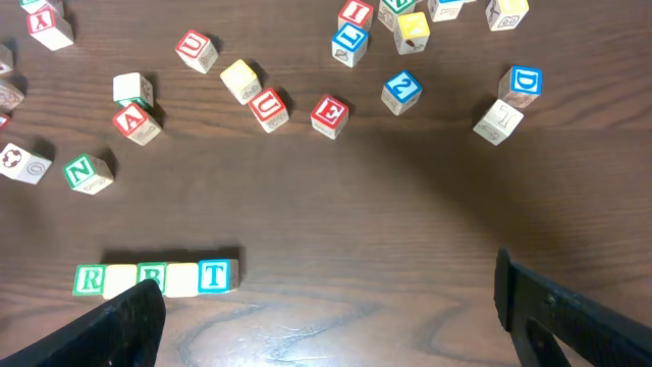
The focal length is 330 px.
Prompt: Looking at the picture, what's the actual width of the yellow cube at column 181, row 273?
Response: Approximately 1.2 inches.

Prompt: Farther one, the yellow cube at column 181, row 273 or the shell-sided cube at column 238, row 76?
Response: The shell-sided cube.

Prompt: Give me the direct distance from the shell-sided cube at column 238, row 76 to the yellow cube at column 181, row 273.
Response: Approximately 8.2 inches.

